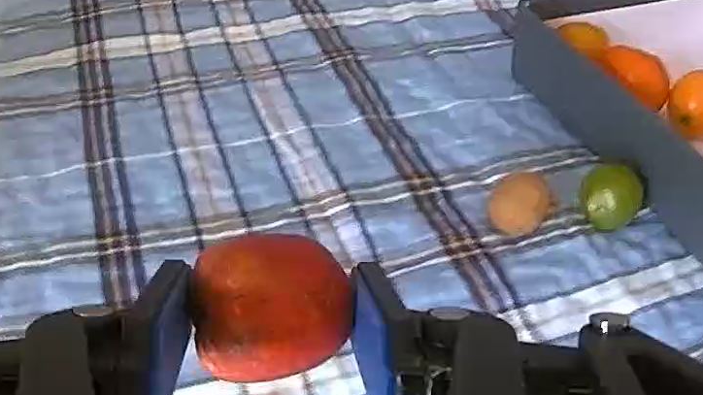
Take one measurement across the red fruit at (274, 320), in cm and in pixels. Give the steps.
Actual size ≈ 2.8 cm
Endpoints: (266, 233), (280, 378)
Size in the image = sqrt((280 - 266)^2 + (378 - 233)^2) = 146 px
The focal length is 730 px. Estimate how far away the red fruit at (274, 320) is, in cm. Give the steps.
Distance from the camera = focal length * actual size / size in the image = 730 * 2.8 / 146 = 14.0 cm
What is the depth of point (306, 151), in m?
0.314
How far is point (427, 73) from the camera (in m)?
0.361
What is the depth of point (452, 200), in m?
0.288
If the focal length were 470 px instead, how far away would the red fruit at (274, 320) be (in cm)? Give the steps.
Distance from the camera = focal length * actual size / size in the image = 470 * 2.8 / 146 = 9.0 cm
